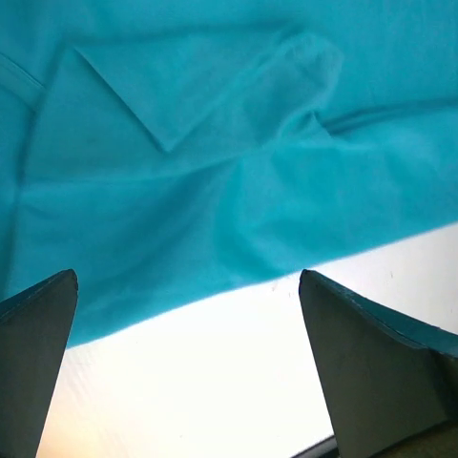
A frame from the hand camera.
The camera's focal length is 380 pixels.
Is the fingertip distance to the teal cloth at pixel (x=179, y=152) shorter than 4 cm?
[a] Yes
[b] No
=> [b]
